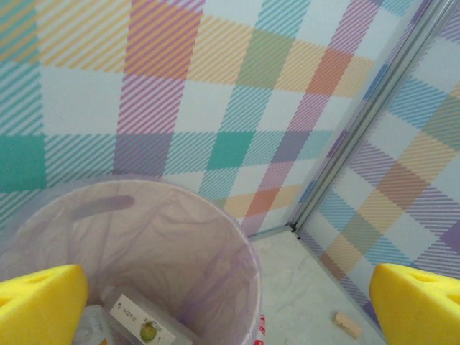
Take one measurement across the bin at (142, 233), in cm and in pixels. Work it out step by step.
True size ≈ 27.2 cm
Opposite edges: (19, 211), (260, 285)
Apparent size = √((260 - 19)² + (285 - 211)²) = 252 px
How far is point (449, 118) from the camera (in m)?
0.59
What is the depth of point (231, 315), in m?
0.35
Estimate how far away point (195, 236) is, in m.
0.42
